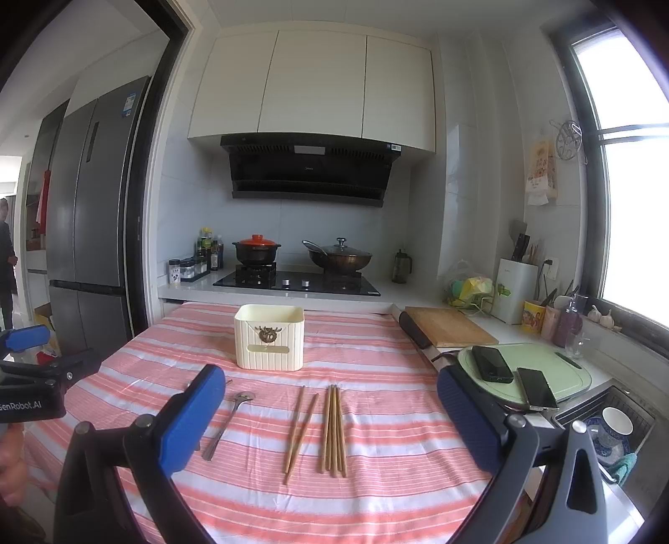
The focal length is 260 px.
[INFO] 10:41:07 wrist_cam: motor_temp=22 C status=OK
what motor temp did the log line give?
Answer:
22 C
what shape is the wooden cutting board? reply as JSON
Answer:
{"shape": "rectangular"}
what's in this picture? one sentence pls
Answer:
Robot gripper arms reach over a striped cloth with a cream container, a spoon and chopsticks on it, with a stove and counter behind.
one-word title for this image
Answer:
Kitchen
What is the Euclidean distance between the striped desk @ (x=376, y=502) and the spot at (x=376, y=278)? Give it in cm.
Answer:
approx. 134.4 cm
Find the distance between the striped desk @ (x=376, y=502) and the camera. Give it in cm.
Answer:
approx. 25.2 cm
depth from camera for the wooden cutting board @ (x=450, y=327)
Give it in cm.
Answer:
approx. 73.2 cm
